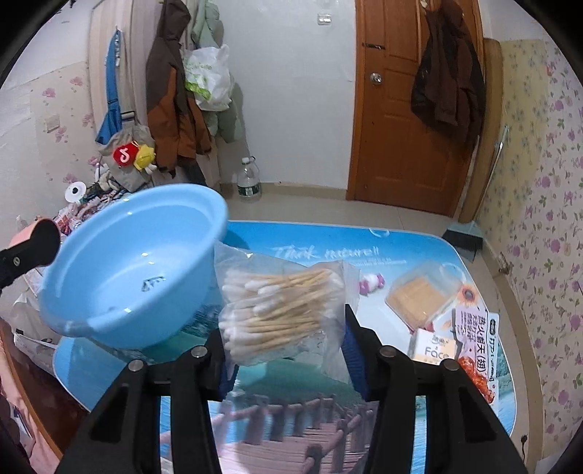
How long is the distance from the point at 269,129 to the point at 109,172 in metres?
1.059

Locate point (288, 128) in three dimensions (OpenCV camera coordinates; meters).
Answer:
(-0.024, -0.822, 1.352)

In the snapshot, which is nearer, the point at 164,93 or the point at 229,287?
the point at 229,287

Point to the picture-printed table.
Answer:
[421,441]

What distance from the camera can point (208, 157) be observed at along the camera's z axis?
4.592 ft

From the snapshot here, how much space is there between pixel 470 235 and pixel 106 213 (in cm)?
161.4

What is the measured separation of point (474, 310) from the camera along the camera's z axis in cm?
20.3

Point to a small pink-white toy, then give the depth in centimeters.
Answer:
(372, 283), 24.2 centimeters

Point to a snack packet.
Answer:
(477, 335)

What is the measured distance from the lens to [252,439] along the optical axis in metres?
0.130

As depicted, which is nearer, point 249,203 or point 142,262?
point 142,262

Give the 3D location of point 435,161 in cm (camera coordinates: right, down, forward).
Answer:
(100.3, -61.8, 122.8)

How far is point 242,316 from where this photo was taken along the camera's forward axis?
0.092 m

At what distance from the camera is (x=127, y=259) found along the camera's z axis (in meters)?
0.282

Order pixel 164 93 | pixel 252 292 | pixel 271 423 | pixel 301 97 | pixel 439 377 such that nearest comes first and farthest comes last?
pixel 439 377
pixel 252 292
pixel 271 423
pixel 164 93
pixel 301 97

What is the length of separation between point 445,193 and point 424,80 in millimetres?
856

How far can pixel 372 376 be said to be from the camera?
2.56 inches

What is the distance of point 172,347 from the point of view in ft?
0.638

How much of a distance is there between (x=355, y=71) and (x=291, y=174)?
0.883 m

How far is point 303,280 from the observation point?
108 millimetres
